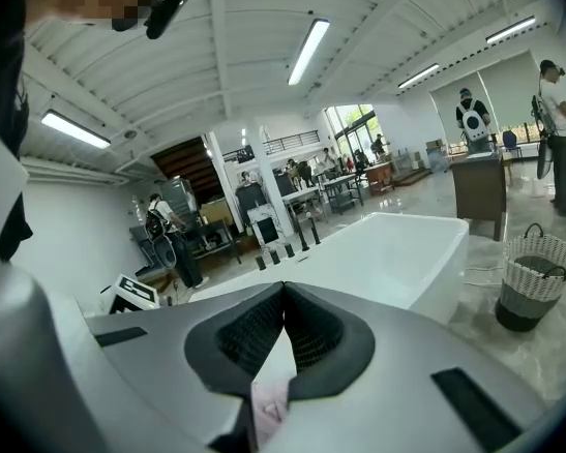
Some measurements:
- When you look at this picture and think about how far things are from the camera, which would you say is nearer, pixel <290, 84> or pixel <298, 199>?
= pixel <290, 84>
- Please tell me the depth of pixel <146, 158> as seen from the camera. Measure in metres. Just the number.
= 2.62
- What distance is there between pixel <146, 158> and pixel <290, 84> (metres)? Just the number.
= 3.32
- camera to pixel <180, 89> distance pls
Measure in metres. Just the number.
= 1.52
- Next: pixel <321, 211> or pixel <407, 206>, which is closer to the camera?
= pixel <407, 206>
